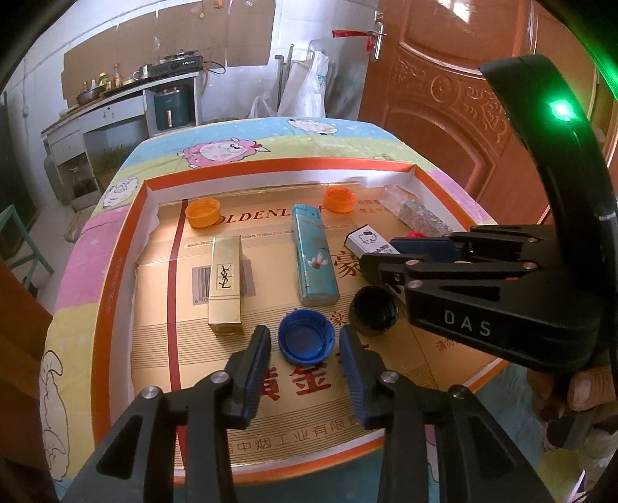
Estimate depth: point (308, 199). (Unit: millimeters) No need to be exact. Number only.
218

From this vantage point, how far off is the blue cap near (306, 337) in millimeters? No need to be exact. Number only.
128

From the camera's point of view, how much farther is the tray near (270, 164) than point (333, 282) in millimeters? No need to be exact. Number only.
62

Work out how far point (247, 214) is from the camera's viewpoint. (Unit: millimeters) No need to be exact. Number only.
196

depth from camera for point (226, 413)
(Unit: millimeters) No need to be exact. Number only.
65

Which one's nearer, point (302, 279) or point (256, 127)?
point (302, 279)

